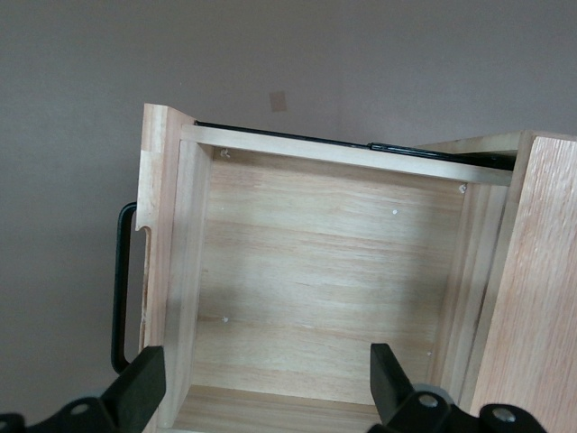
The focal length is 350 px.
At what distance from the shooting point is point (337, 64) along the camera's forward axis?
1.763ft

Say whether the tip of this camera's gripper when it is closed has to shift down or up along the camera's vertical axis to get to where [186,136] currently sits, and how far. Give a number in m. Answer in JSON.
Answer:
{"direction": "up", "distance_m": 0.120}

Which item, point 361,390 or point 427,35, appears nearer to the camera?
point 361,390

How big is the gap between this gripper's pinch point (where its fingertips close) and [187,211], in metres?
0.163

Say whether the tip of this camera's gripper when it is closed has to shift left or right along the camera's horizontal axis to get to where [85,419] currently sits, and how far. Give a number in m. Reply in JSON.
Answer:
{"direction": "left", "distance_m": 0.045}

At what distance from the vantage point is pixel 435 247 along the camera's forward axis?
36.4cm

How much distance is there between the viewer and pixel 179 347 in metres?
0.327

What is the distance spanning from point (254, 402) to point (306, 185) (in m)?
0.238

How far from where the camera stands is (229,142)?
0.926ft

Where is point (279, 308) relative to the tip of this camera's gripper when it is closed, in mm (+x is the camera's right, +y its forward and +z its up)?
(0, 212, -40)

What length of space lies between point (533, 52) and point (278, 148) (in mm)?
506

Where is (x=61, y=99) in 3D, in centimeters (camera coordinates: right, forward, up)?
(-35.7, 54.0, 19.0)

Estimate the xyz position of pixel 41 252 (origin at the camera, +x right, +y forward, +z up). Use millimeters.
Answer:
(-414, 577, -50)

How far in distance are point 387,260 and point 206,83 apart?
0.384 m

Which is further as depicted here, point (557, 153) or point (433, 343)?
point (433, 343)

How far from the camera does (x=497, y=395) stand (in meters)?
0.264

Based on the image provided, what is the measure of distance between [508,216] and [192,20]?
0.509 meters

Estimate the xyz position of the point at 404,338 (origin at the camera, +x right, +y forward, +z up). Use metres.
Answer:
(0.124, 0.383, -0.128)

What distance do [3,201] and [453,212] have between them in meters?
0.666

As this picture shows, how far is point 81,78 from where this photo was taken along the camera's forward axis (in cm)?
53.5

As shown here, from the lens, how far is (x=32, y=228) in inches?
22.47

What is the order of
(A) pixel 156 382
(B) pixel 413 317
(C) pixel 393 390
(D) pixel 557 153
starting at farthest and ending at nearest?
1. (B) pixel 413 317
2. (D) pixel 557 153
3. (A) pixel 156 382
4. (C) pixel 393 390

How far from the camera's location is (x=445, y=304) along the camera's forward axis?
14.47 inches

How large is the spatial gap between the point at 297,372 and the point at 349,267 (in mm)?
133

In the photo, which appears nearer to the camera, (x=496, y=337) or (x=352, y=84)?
(x=496, y=337)

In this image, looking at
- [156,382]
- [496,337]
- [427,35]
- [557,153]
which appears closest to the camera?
[156,382]

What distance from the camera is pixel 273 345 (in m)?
0.382
